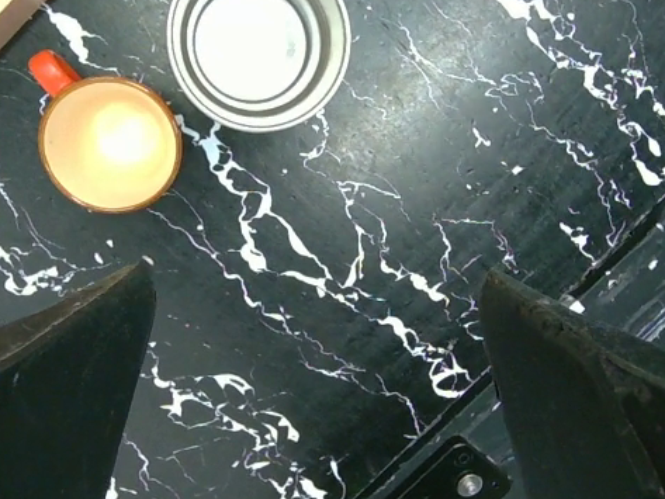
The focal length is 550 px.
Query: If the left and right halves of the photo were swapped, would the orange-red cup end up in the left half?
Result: no
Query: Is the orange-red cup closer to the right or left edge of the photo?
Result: left
